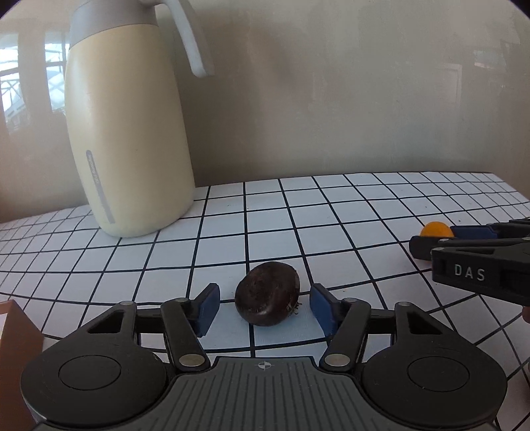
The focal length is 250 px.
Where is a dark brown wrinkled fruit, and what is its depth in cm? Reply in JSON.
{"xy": [267, 293], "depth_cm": 14.1}
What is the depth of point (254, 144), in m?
0.34
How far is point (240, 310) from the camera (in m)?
0.15
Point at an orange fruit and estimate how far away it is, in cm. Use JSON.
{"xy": [434, 229], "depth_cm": 17.7}
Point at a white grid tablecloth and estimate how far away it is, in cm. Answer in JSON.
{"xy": [265, 215], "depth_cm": 26.0}
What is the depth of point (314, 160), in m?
0.36
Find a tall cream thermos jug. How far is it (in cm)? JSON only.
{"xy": [128, 132], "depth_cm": 18.6}
